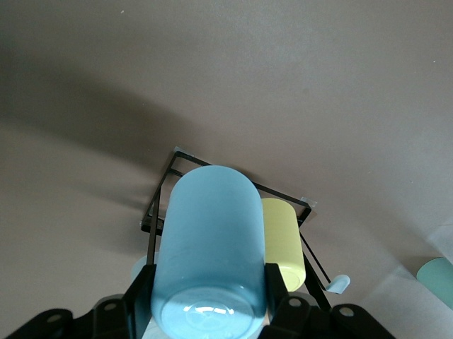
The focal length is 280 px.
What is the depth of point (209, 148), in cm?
36.6
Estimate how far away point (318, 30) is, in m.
0.32
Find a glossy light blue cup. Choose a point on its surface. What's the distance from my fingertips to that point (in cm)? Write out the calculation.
Where the fingertips would meet: pixel (211, 276), depth ≈ 16.4 cm
Glossy light blue cup: pixel (209, 296), depth ≈ 12.1 cm
Ahead = object depth - fingertip depth = 12.1 - 16.4 = -4.3 cm
Right of the fingertips ≈ 0.2 cm
Down from the fingertips ≈ -0.7 cm
Total distance = √(ahead² + right² + down²) = √((-4.3)² + 0.2² + (-0.7)²) = 4.4 cm
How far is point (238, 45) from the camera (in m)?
0.31
